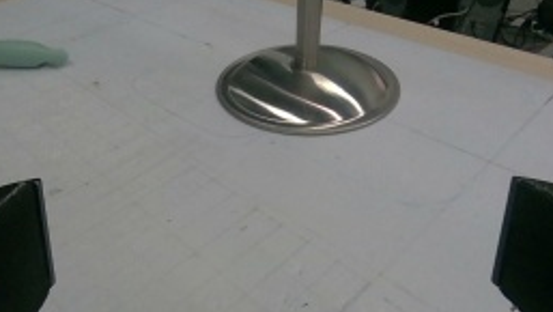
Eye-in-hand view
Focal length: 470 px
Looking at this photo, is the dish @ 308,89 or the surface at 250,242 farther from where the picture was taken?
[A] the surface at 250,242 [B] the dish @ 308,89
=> [B] the dish @ 308,89
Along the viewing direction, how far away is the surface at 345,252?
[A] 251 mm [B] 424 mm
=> [A] 251 mm
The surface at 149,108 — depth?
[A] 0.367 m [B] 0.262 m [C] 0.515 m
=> [A] 0.367 m
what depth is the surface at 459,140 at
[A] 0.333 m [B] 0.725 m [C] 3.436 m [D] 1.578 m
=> [A] 0.333 m
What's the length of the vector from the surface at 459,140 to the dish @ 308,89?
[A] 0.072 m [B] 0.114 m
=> [B] 0.114 m
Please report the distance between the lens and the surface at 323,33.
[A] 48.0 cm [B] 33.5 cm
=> [A] 48.0 cm
